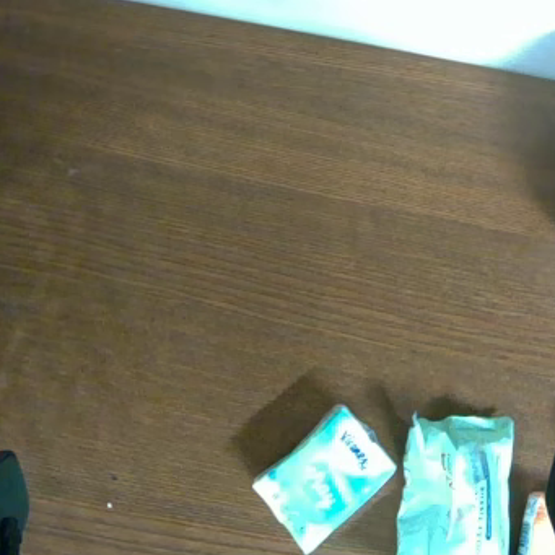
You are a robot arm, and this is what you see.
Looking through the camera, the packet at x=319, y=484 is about 32 centimeters away.
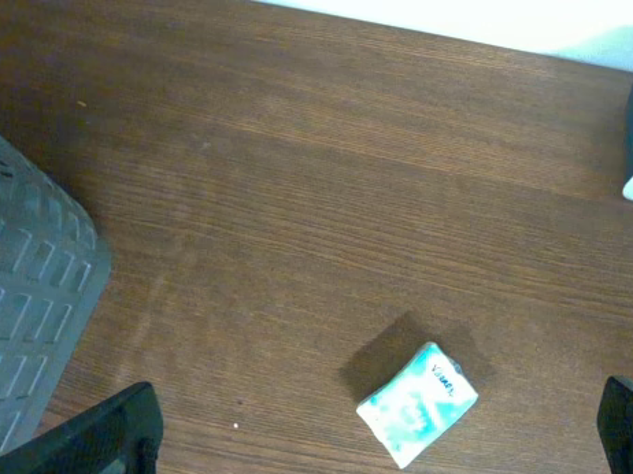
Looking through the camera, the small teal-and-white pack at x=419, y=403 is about 32 centimeters away.
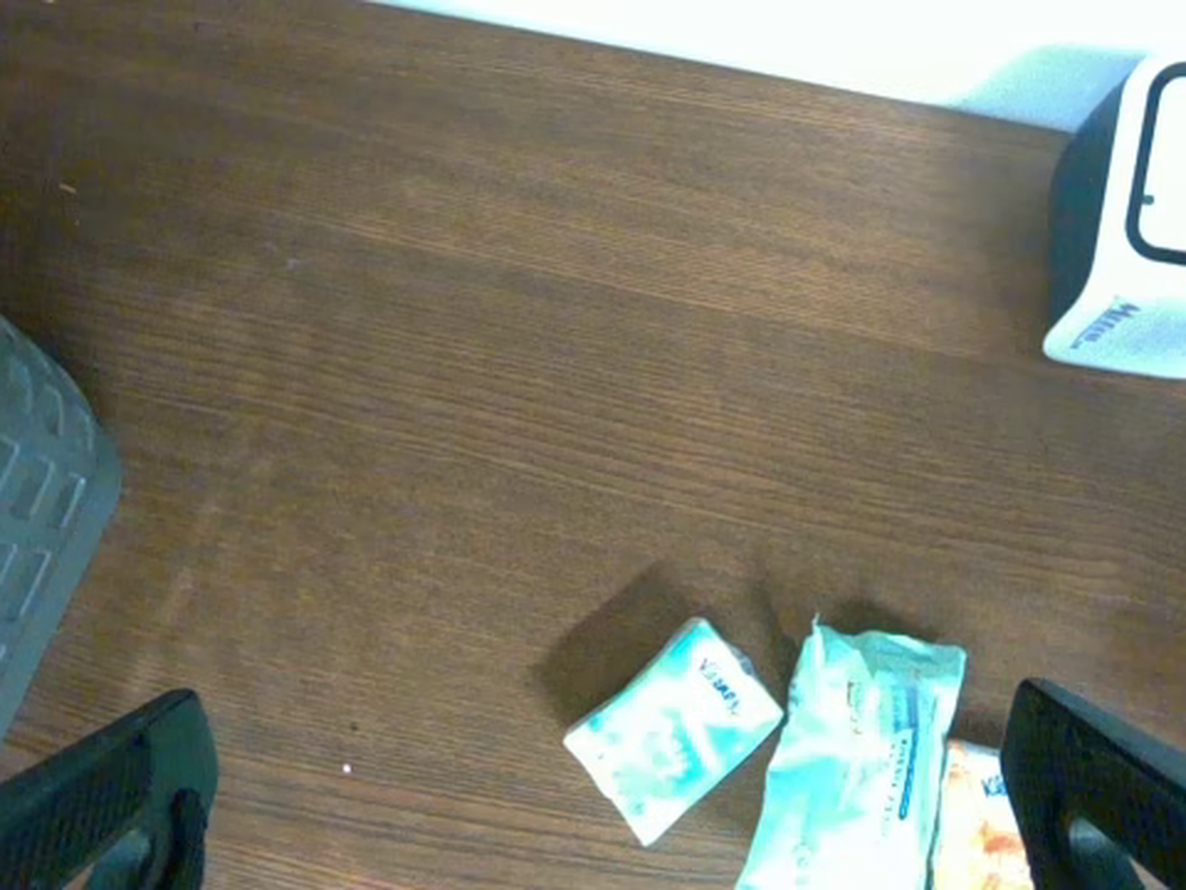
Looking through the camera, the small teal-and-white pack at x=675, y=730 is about 32 centimeters away.
